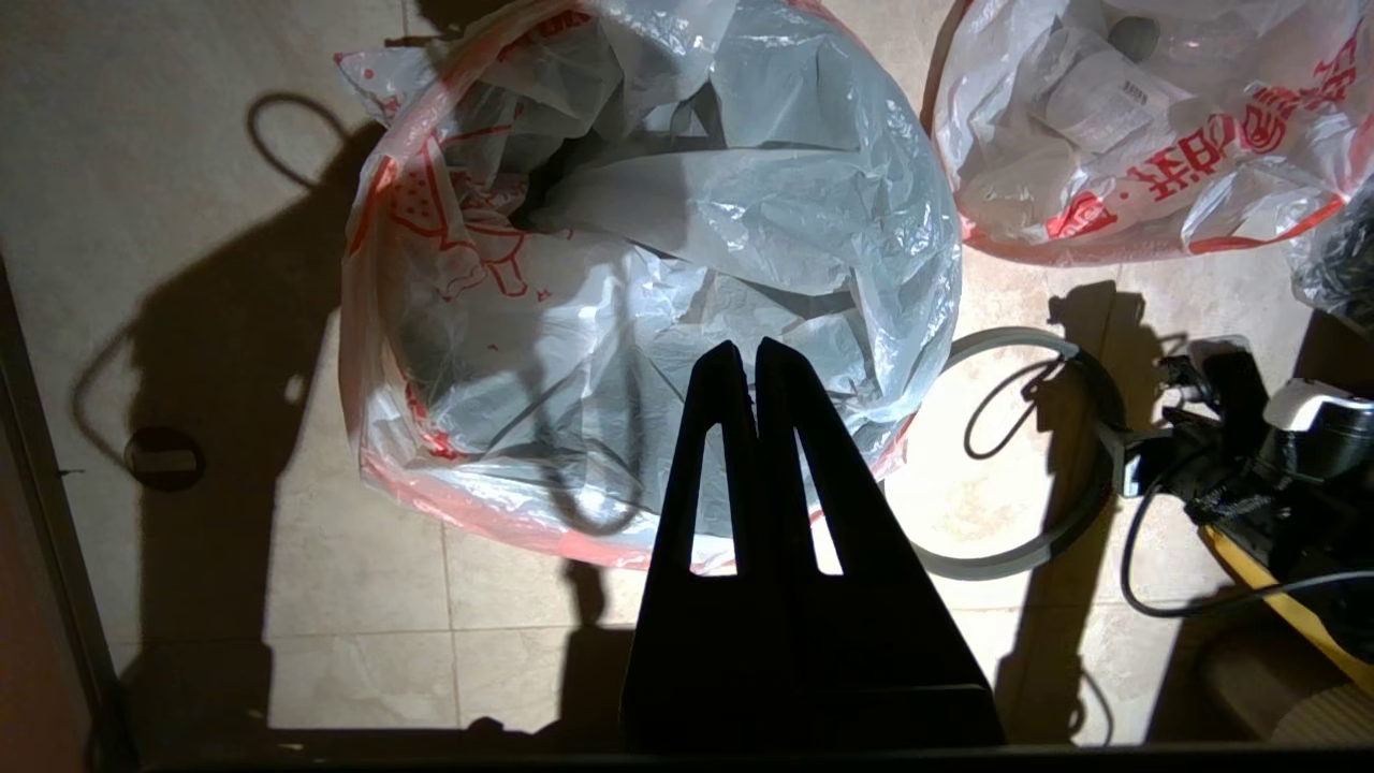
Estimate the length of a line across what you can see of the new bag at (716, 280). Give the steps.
Physical span: about 26.5 cm
Edge pixels: (344, 287), (961, 277)
Apparent span = sqrt((961 - 344)^2 + (287 - 277)^2) = 617 px
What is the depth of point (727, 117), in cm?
30.4
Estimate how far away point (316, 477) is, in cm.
61.4
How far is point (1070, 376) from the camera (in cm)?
65.0
